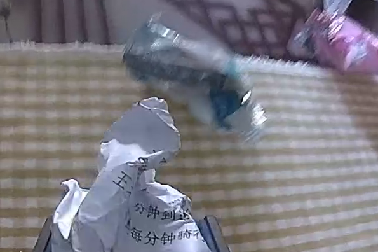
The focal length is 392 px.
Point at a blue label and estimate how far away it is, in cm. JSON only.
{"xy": [189, 79], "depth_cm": 19.8}
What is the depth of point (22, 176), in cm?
18.8
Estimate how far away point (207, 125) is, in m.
0.225
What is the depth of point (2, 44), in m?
0.229
